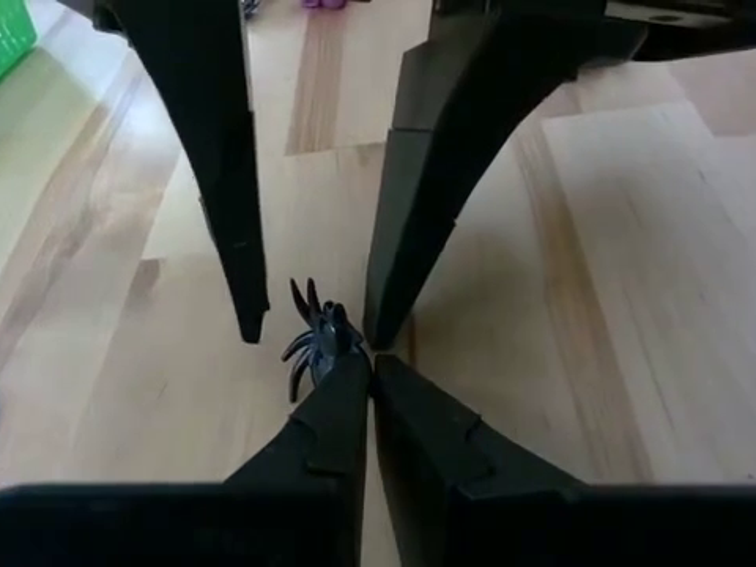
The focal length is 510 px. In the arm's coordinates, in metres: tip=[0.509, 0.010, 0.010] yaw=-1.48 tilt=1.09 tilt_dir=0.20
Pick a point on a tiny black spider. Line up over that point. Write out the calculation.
Tiny black spider: at (320, 334)
Spot straight below the gripper: (378, 402)
Gap right in the picture ≈ -0.012 m
Gap up in the picture ≈ 0.015 m
Picture right, in the arm's axes = (cos(yaw), sin(yaw)) = (cos(-1.48), sin(-1.48)) = (0.091, -0.996)
Picture up, in the arm's axes = (-sin(yaw), cos(yaw)) = (0.996, 0.091)
Move = gap right × picture right + gap up × picture up = -0.012 × (0.091, -0.996) + 0.015 × (0.996, 0.091) = (0.014, 0.013) m
Goal = tip + move = (0.509, 0.010) + (0.014, 0.013) = (0.523, 0.023) m
Distance to move = √(0.014² + 0.013²) = 0.019 m
Lined up before the move (within 0.02 m)? 0.019 < 0.02, so yes
